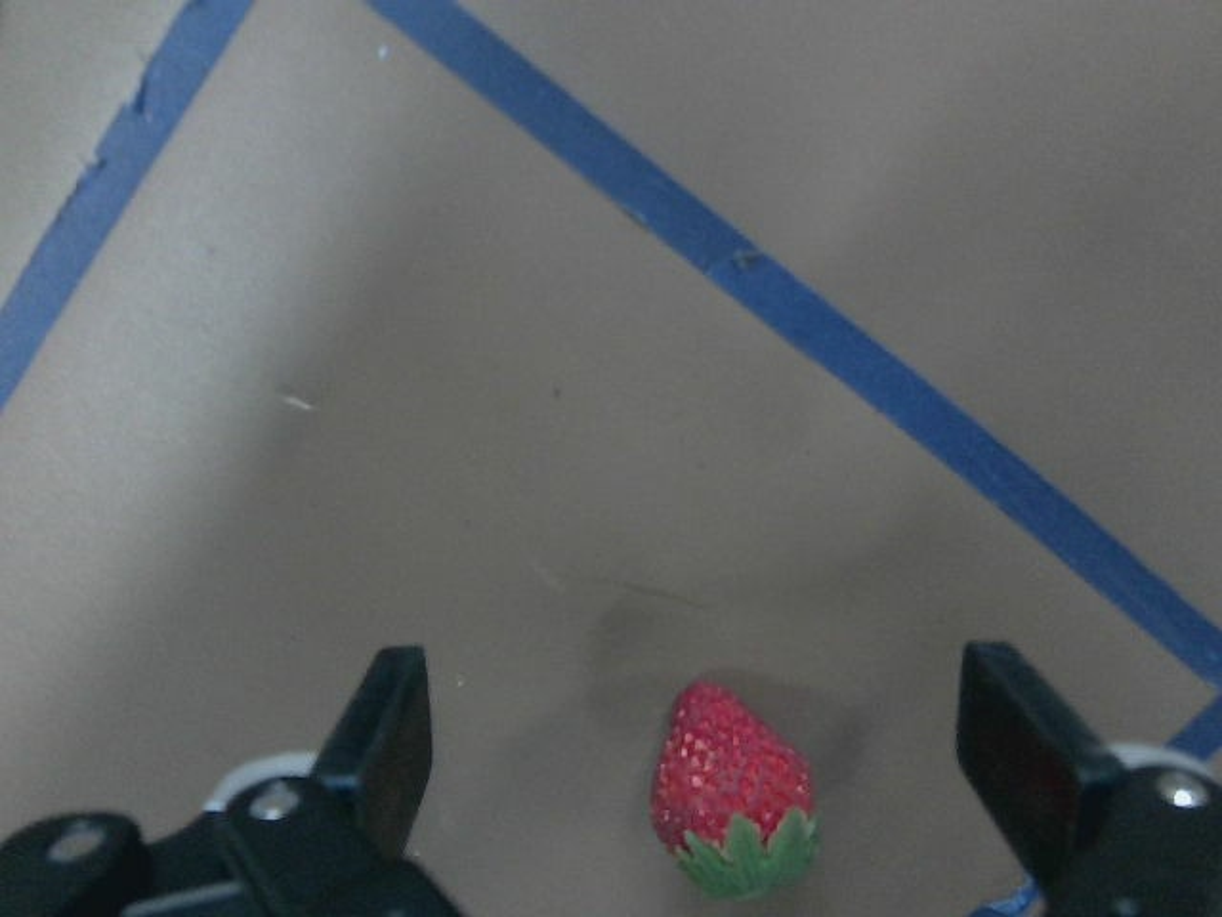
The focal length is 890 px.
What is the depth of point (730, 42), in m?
0.15
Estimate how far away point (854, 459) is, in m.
0.17
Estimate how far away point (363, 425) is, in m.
0.17
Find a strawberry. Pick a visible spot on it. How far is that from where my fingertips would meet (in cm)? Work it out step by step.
Where the fingertips would meet: at (690, 672), depth ~ 15.9 cm
Strawberry: at (732, 810), depth ~ 16.9 cm
Ahead = object depth - fingertip depth = 16.9 - 15.9 = 1.0 cm
Right of the fingertips ~ 0.9 cm
Down from the fingertips ~ 2.9 cm
Straight-line distance = sqrt(ahead**2 + right**2 + down**2) = sqrt(1.0**2 + 0.9**2 + 2.9**2) = 3.2 cm
